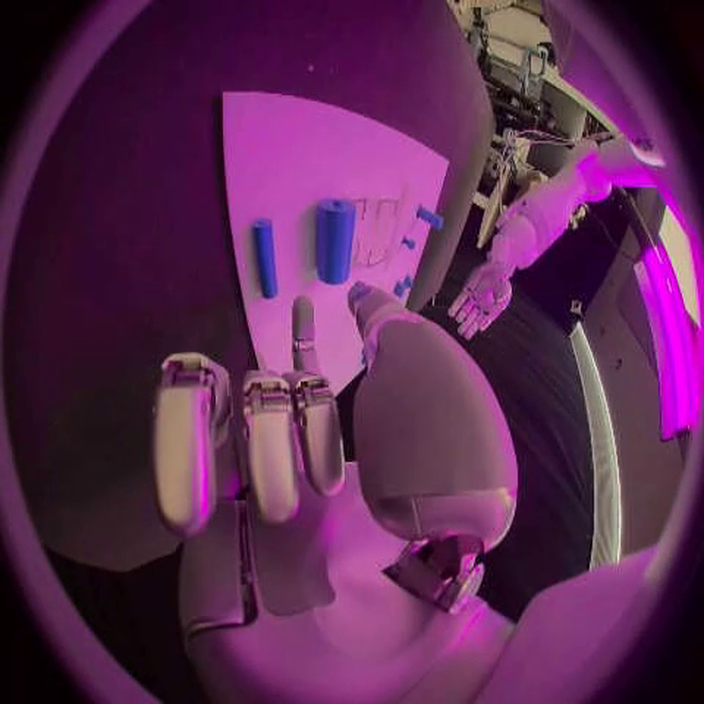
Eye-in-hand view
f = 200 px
how much behind the surface at (207,236) is the surface at (367,194)
Answer in a sentence.
=> In this image, the surface at (367,194) is behind the surface at (207,236) by roughly 88 millimetres.
Please tell me the depth of the surface at (339,210) as seen from the camera. Answer in a sentence.
=> In camera coordinates, the surface at (339,210) has a depth of 141 millimetres.
Depth to the surface at (415,255), please. Answer in a sentence.
=> The distance from the camera to the surface at (415,255) is 374 millimetres.
Estimate the distance from the camera to the surface at (229,181). Answer in a sentence.
=> From the viewpoint of this photo, the surface at (229,181) is 94 millimetres away.
